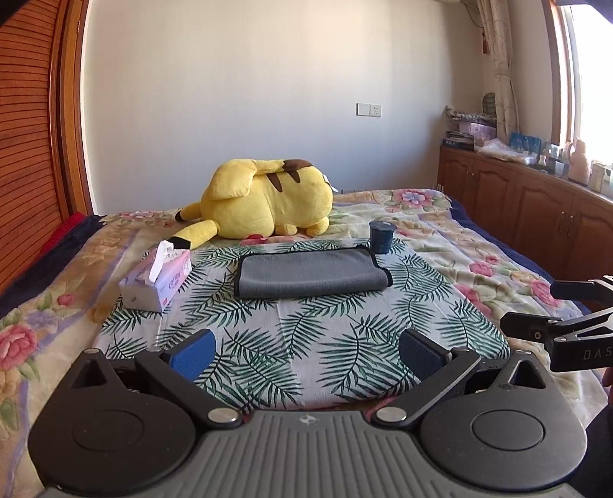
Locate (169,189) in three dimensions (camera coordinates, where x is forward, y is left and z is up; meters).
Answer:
(1.598, 0.879, 0.476)

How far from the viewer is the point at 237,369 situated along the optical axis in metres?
0.34

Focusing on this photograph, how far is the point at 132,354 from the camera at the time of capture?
0.34m

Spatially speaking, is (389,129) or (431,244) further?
(389,129)

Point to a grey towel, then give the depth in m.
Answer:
(310, 272), 0.553 m

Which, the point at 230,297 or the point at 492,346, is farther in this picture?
the point at 230,297

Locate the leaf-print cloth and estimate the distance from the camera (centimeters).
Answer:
(306,336), 40.4 centimeters

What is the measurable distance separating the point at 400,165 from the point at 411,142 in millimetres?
183

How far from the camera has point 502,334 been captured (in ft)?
1.31

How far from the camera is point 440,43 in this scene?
4.529 feet

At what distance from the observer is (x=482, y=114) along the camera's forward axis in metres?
1.55

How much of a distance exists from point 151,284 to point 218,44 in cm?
157.8

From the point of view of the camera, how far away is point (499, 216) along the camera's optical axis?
130.5 centimetres

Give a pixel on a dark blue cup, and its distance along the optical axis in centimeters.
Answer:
(381,238), 63.9 centimeters

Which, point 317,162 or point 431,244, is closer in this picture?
point 431,244

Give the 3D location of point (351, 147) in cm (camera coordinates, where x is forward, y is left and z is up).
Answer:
(168.2, -26.4, 74.6)

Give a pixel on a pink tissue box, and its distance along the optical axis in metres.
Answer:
(159, 282), 0.427 metres

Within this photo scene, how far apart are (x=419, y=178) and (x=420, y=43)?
3.267 ft

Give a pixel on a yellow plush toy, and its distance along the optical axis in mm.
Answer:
(268,202), 759 mm

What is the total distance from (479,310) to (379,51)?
5.628ft

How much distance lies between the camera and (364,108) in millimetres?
1575

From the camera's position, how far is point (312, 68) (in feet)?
4.61
